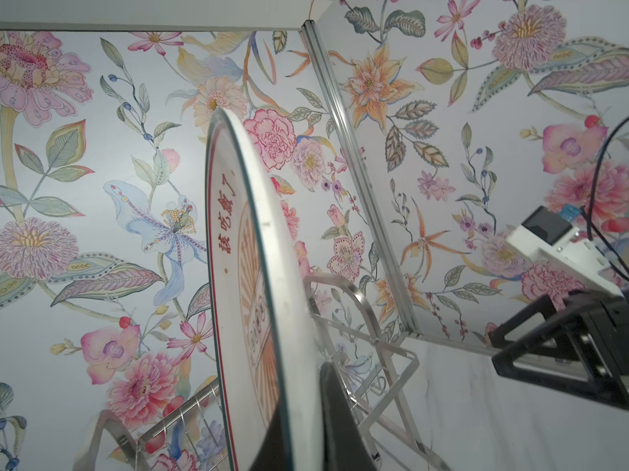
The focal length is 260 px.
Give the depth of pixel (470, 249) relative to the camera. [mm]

690

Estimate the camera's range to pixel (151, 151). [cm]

52.2

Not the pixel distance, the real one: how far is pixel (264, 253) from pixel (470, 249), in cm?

74.7

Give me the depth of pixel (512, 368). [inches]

9.2

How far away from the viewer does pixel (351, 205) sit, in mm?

833

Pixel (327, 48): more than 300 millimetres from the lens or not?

Yes

